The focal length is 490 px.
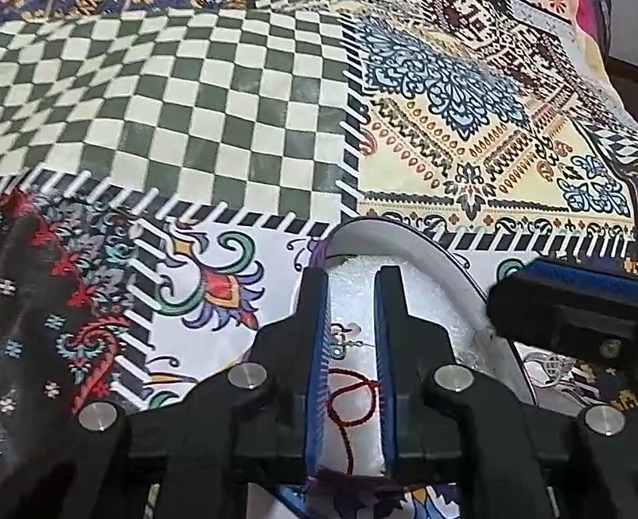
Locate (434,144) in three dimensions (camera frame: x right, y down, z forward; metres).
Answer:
(0.057, -0.056, 0.232)

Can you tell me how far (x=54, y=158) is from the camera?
0.585ft

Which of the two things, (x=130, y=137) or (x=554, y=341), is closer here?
(x=554, y=341)

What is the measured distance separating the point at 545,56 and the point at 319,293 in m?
0.580

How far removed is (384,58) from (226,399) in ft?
0.742

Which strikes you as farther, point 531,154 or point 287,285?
point 531,154

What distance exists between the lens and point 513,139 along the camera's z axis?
0.250m

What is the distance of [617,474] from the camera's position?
0.183ft

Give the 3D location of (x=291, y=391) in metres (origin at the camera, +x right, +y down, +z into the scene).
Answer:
(-0.005, 0.023, 0.084)

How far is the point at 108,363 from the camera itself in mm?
159

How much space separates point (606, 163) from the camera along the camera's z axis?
0.273 m

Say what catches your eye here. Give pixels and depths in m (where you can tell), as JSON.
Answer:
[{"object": "patchwork bedspread", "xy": [134, 117], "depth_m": 0.194}, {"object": "red cord", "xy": [348, 396]}]

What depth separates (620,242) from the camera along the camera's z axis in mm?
240

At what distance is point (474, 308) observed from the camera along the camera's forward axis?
18.3 centimetres

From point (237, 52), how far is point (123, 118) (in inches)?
2.69

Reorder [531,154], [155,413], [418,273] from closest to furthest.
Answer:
[155,413]
[418,273]
[531,154]

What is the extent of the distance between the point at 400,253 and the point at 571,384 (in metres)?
0.110

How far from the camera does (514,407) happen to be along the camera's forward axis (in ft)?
0.242
